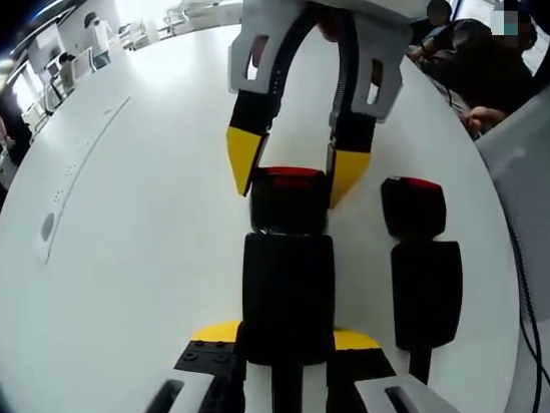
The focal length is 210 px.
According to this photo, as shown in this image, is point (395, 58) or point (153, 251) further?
point (153, 251)

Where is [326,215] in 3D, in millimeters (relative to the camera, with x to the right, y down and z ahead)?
(34, 5, 137)

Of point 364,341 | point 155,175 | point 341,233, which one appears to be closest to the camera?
point 364,341

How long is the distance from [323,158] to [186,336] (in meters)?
0.17

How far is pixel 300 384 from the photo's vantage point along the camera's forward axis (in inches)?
3.41

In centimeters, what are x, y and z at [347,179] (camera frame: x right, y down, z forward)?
(4.5, -1.7, 12.7)

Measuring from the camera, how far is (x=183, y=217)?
0.15 m

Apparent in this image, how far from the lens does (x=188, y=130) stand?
19.9 centimetres

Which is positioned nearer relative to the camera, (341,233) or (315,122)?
(341,233)

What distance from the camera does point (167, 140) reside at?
19.4 centimetres

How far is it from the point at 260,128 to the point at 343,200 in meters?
0.08

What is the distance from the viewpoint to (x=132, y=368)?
0.309 feet

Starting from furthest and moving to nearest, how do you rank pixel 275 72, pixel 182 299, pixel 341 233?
1. pixel 341 233
2. pixel 182 299
3. pixel 275 72

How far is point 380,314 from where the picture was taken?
11.7 centimetres

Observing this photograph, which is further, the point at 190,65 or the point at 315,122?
the point at 190,65

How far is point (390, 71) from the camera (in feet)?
0.28

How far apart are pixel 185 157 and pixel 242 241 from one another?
0.10 meters

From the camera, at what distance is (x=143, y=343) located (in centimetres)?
10.6

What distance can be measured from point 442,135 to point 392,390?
296mm

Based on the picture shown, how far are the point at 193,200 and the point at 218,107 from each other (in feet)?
0.40

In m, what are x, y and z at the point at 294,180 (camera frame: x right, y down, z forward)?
(0.012, -0.016, 0.135)

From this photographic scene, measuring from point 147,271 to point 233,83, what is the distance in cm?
14.0

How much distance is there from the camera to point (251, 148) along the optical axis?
124 mm
